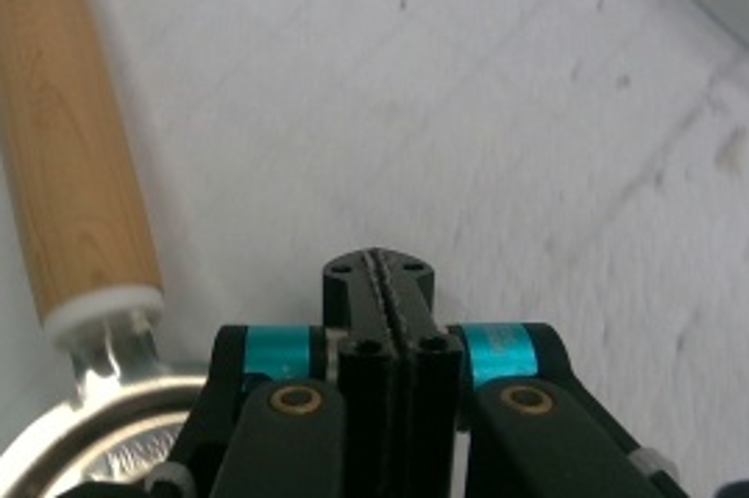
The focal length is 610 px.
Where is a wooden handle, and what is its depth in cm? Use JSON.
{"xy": [59, 143], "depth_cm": 11.0}
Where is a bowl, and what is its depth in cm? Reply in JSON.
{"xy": [18, 482], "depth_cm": 9.3}
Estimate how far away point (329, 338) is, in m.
0.083
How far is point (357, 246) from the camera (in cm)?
11.9
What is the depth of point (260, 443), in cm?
6.2
